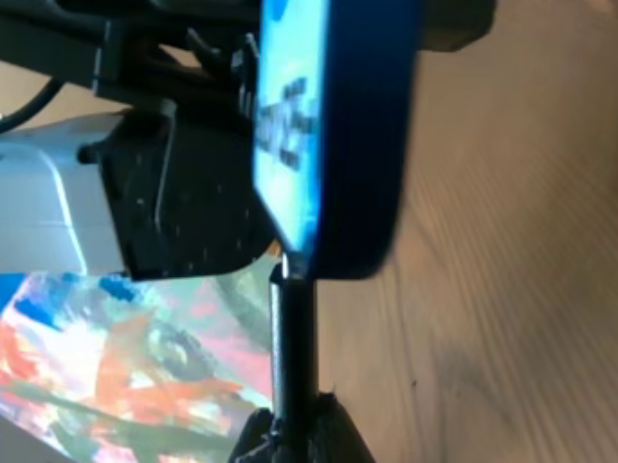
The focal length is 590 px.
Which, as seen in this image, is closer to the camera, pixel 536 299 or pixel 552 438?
pixel 552 438

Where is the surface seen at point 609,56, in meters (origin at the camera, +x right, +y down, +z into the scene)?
(0.152, -0.088, 0.303)

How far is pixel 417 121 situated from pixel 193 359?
0.632 metres

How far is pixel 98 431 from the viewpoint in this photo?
109.5cm

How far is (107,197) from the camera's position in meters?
0.223

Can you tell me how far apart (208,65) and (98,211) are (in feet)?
0.232

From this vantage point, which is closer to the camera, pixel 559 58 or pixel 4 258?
pixel 4 258

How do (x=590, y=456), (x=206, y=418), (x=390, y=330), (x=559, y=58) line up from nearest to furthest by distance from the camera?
(x=590, y=456) → (x=559, y=58) → (x=390, y=330) → (x=206, y=418)

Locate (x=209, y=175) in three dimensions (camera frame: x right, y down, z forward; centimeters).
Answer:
(-3.7, -2.1, 21.7)

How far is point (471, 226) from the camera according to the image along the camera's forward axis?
391 mm

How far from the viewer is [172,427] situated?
1.089 meters

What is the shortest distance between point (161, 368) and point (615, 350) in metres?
0.900

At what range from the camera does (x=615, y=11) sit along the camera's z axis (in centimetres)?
31.0

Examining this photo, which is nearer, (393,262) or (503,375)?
(503,375)

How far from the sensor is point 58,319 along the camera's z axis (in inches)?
38.57

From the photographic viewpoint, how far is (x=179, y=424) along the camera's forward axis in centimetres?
108.7

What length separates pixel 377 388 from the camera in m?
0.461

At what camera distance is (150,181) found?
0.220 meters

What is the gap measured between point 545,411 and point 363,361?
0.844 feet

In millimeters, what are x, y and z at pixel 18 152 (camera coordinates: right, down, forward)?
(-115, -31, 225)

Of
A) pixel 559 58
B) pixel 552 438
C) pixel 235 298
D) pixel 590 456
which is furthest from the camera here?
pixel 235 298

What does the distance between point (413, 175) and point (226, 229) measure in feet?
1.099

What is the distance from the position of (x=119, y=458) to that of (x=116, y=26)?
3.640ft
